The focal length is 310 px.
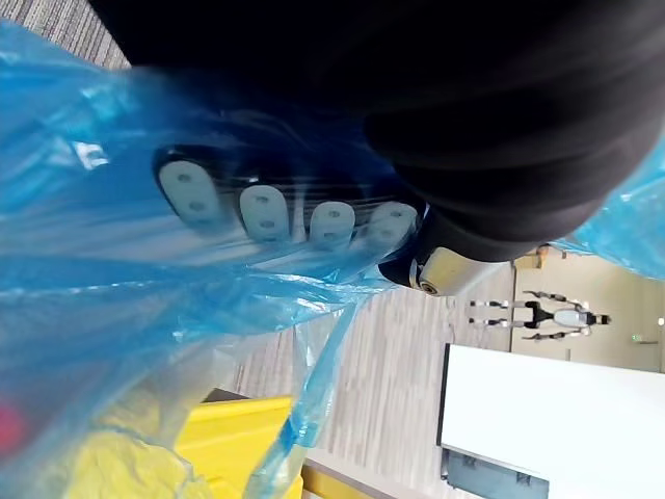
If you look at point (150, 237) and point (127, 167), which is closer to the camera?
point (127, 167)

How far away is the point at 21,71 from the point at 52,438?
0.185 meters

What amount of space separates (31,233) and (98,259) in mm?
23

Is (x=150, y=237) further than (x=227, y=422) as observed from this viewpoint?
No

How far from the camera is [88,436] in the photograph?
18.1cm

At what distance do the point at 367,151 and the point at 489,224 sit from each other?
32 mm

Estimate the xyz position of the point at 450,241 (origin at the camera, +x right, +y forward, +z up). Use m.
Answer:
(0.027, 0.077, 0.004)

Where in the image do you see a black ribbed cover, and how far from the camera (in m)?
[500,126], 0.049 m

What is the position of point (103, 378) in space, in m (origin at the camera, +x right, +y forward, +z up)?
(-0.135, 0.181, -0.068)

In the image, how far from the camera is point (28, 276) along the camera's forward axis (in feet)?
0.460

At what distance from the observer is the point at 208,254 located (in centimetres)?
10.5

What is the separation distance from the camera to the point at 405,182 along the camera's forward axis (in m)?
0.071

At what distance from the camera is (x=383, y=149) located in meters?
0.065

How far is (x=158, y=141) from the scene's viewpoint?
0.073m

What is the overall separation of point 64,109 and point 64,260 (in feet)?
0.305

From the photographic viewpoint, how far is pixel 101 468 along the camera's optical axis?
0.617 ft

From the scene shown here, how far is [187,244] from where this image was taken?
106 millimetres

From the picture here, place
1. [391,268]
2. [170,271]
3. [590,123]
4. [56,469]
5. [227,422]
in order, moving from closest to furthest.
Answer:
[590,123] → [391,268] → [170,271] → [56,469] → [227,422]
